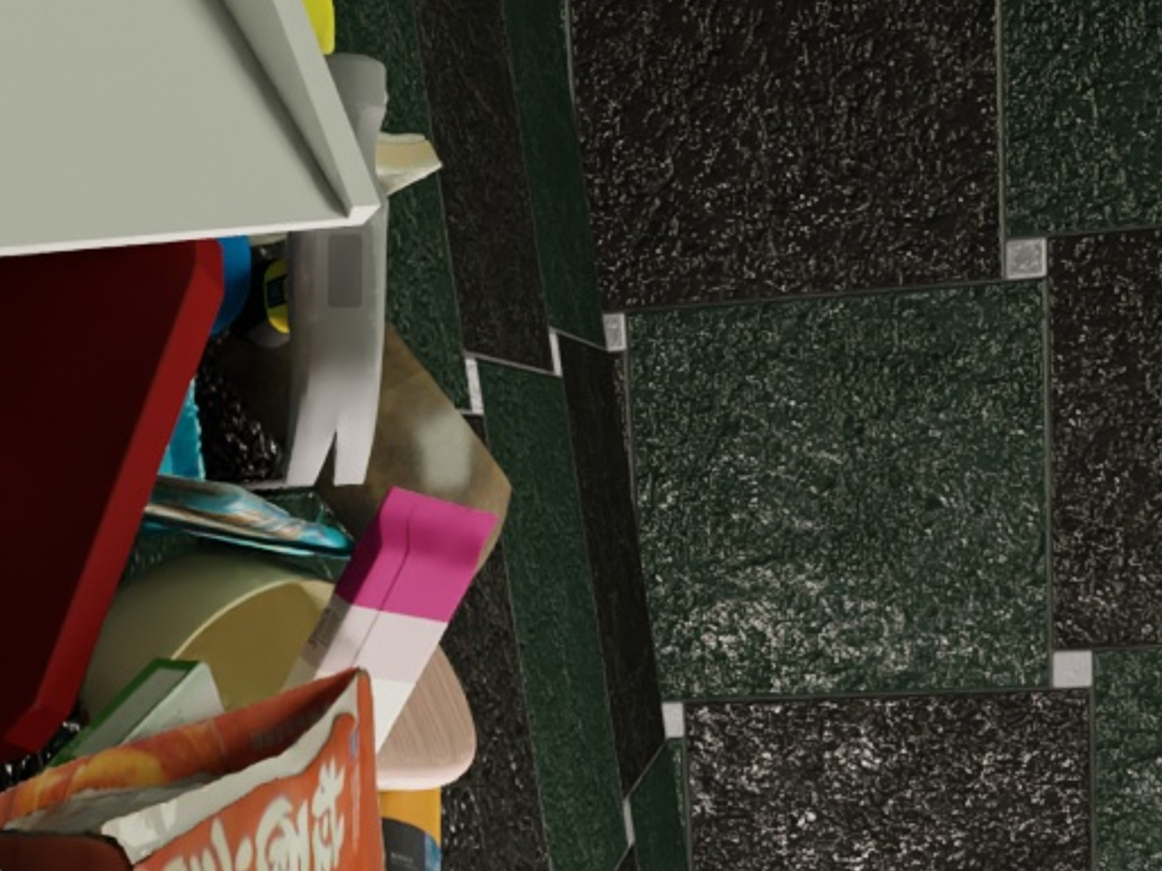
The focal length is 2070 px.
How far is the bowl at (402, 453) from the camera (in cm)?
97.1
